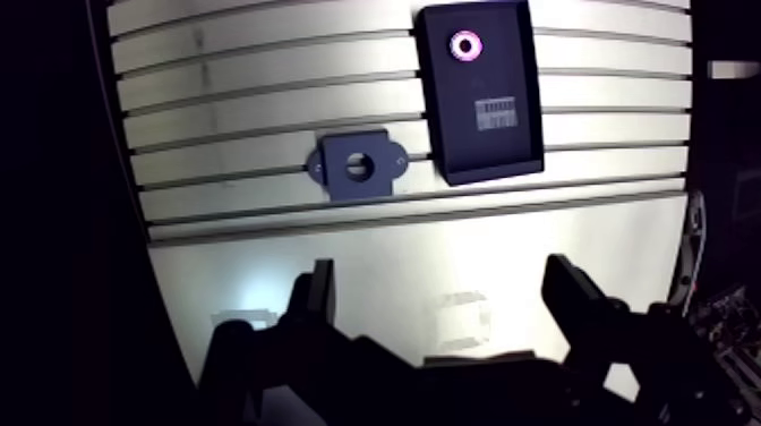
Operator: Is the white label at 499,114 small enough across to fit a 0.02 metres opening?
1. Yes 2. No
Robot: 2. No
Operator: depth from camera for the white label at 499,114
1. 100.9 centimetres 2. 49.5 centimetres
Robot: 2. 49.5 centimetres
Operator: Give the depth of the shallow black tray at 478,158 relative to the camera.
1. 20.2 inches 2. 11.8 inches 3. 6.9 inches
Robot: 1. 20.2 inches
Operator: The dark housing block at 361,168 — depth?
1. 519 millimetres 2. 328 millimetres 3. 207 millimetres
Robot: 1. 519 millimetres
